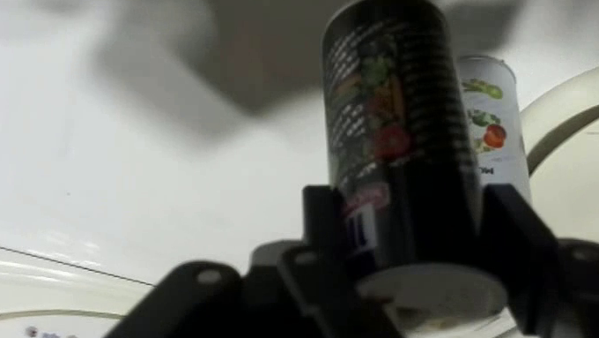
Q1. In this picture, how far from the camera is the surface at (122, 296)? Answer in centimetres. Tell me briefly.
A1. Roughly 52.2 centimetres.

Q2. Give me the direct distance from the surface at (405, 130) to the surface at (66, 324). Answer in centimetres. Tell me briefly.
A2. 41.4 centimetres

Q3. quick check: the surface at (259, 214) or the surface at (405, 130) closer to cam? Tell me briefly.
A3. The surface at (405, 130) is in front.

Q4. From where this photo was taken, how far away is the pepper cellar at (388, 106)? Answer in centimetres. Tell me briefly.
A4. Approximately 17.5 centimetres.

